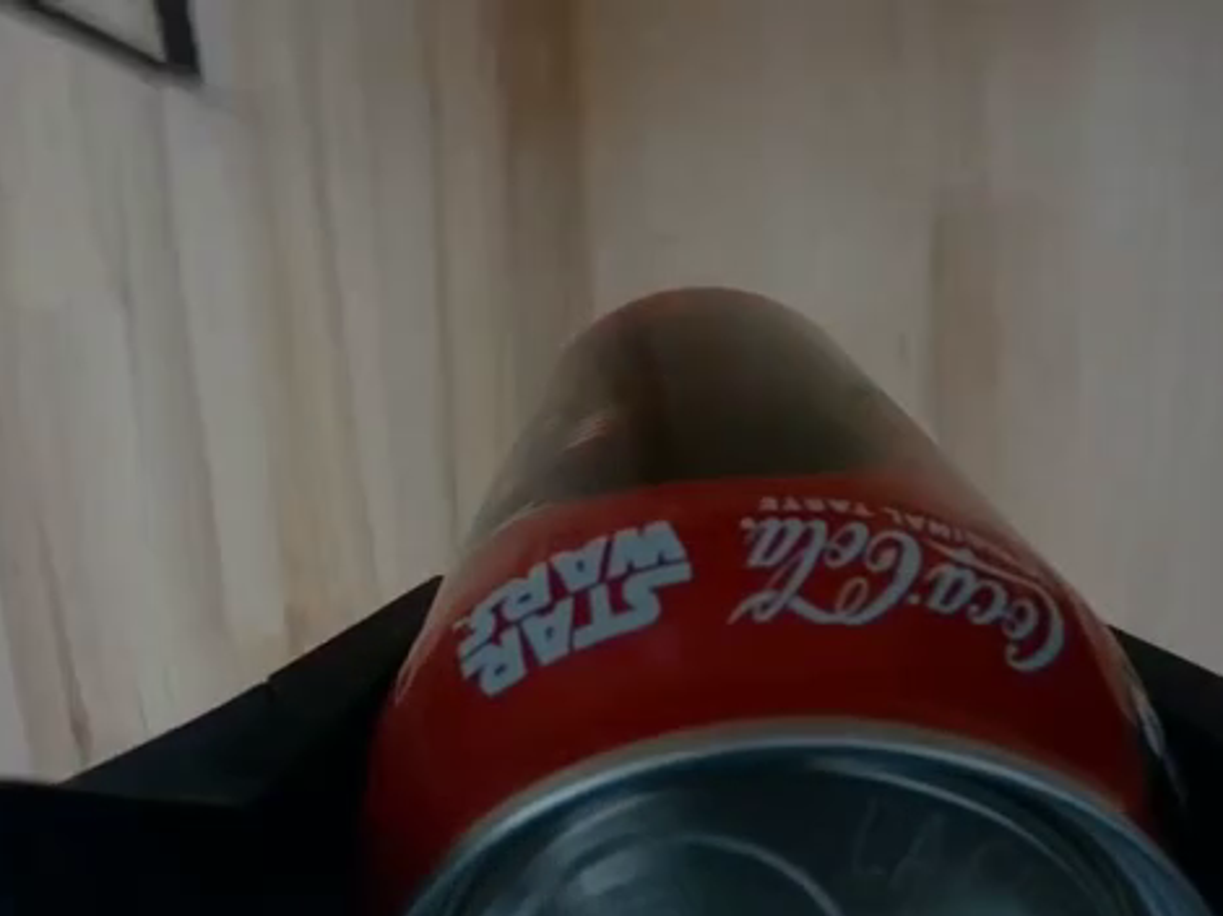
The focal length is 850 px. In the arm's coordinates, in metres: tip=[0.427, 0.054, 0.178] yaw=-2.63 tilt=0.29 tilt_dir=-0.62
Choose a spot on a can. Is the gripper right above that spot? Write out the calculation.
Can: at (768, 716)
Spot straight below the gripper: (721, 623)
Gap right in the image ~ 0.005 m
Gap up in the image ~ 0.007 m (measured parallel to the ground, though from here the point appears below the landing spot)
Image right, in the arm's axes = (cos(yaw), sin(yaw)) = (cos(-2.63), sin(-2.63)) = (-0.872, -0.490)
Image up, in the arm's axes = (-sin(yaw), cos(yaw)) = (0.490, -0.872)
Move = gap right * image right + gap up * image up = 0.005 * (-0.872, -0.490) + 0.007 * (0.490, -0.872) = (-0.001, -0.009) m
Target = tip + move = (0.427, 0.054) + (-0.001, -0.009) = (0.426, 0.045) m
Distance to move = sqrt((-0.001)**2 + (-0.009)**2) = 0.009 m
Lined up (within 0.02 m)? 0.009 < 0.02, so yes
